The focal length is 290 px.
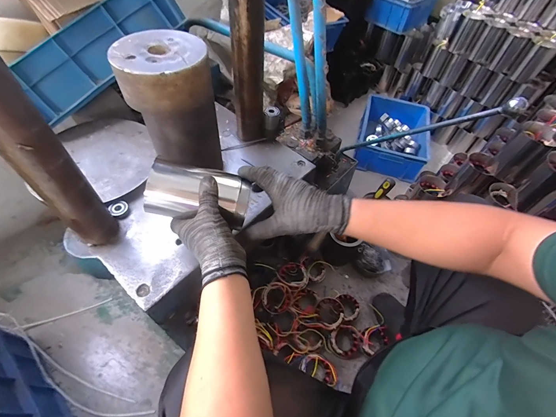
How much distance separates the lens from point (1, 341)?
26.98 inches

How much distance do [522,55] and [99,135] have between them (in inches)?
58.82

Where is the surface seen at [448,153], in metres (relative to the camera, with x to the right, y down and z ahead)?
(0.841, -0.269, 1.406)

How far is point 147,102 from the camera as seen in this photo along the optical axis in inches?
17.43

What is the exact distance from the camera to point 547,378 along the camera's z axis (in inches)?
9.18

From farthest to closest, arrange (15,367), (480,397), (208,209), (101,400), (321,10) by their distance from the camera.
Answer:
(101,400) → (15,367) → (321,10) → (208,209) → (480,397)

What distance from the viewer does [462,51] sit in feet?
3.999

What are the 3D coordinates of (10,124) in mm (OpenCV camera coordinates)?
(-304, -96, 327)

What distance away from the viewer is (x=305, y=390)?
0.422 metres

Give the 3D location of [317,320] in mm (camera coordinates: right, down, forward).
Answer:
(117, 326, 831)

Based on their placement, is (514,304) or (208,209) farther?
(514,304)

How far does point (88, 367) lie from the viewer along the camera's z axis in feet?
2.580

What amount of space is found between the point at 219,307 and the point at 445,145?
1.500 metres

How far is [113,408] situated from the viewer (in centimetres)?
73.1

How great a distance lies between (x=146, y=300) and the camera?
0.468 m

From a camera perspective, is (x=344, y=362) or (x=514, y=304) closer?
(x=514, y=304)

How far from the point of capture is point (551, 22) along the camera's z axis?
1.197 metres

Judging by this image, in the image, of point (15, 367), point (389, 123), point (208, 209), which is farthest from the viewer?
point (389, 123)

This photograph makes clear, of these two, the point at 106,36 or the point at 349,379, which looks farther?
the point at 349,379

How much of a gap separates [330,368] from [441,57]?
4.487 feet

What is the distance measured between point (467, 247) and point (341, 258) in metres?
0.625

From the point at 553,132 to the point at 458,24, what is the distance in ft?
2.411

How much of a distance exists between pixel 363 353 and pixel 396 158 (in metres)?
0.768
